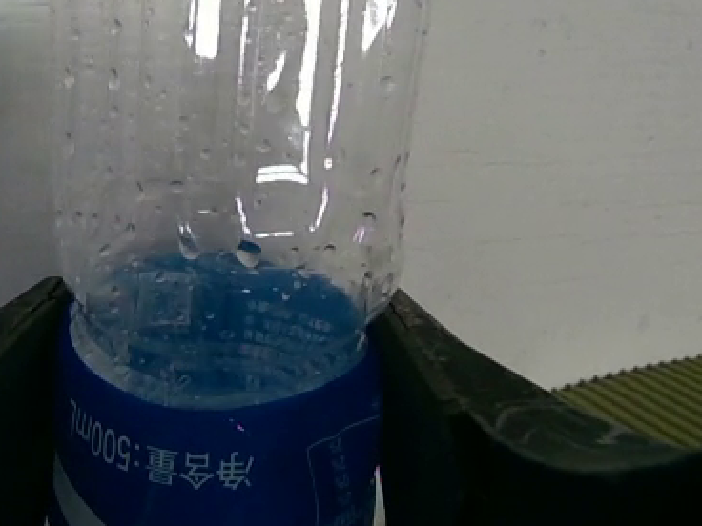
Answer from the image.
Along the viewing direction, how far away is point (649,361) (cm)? approx. 26.0cm
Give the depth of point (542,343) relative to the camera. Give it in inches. approx. 9.4in
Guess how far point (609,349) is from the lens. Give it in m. approx. 0.252m
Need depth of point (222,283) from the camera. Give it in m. approx. 0.118m
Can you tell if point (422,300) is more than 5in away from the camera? yes
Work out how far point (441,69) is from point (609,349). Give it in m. approx. 0.111m
